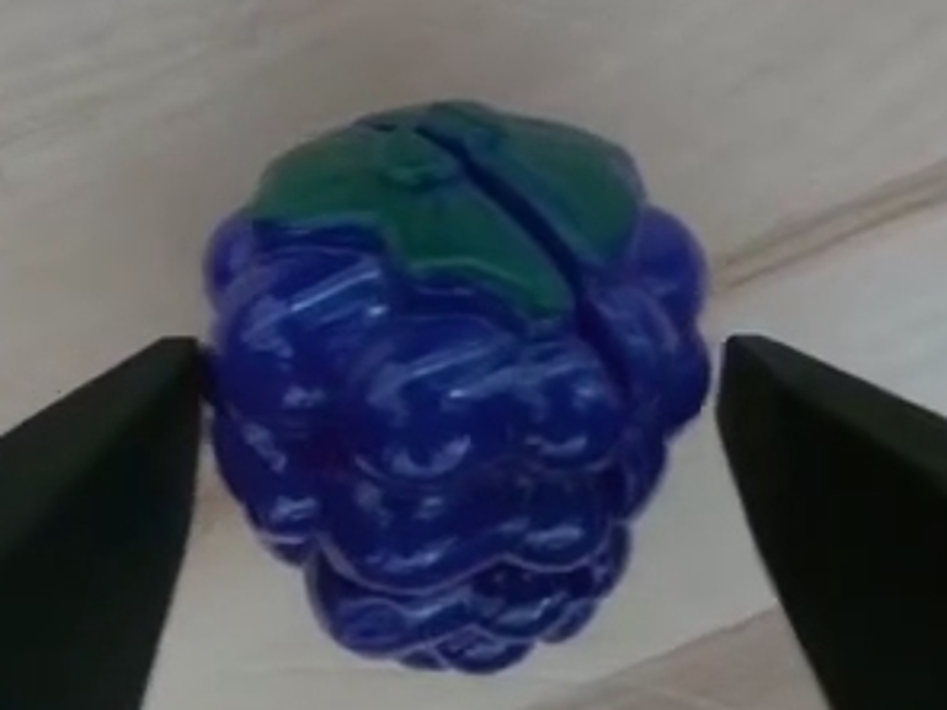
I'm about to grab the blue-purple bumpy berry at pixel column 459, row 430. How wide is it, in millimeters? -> about 43 mm
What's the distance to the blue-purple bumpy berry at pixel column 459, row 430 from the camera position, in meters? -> about 0.080 m
